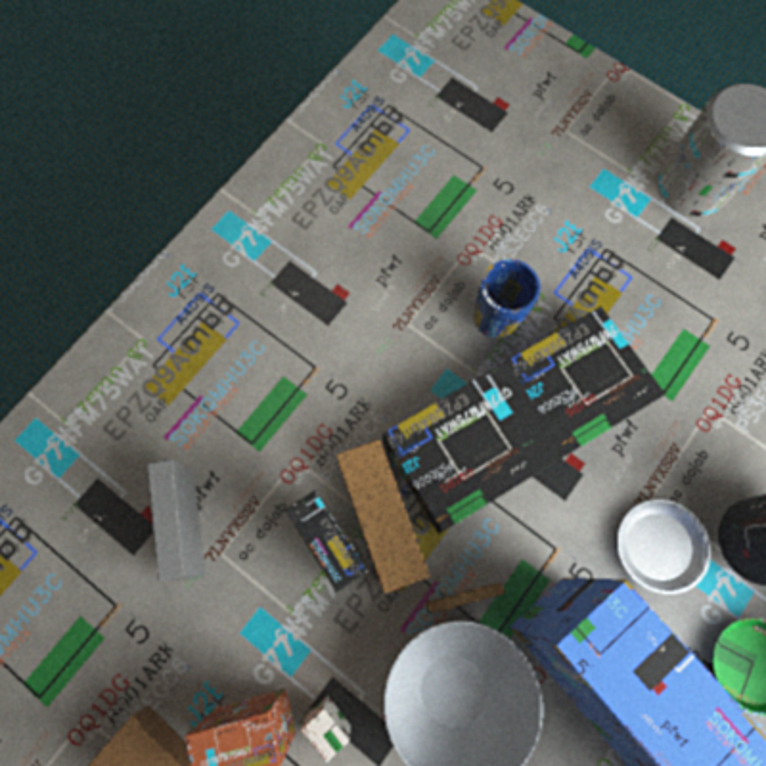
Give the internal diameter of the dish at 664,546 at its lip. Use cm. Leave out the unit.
8
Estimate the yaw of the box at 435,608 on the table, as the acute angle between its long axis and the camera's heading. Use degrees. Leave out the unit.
72
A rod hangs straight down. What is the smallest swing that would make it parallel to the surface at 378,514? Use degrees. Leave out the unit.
90
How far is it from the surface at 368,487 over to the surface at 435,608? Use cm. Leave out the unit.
12
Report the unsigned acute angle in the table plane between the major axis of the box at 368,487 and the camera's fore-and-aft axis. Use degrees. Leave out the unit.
24
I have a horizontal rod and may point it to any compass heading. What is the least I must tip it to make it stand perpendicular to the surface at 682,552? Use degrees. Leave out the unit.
88
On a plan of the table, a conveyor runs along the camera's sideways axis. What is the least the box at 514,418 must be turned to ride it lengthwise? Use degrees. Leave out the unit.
31
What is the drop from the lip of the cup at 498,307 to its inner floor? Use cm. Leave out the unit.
7
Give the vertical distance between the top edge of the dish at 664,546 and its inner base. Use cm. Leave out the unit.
1
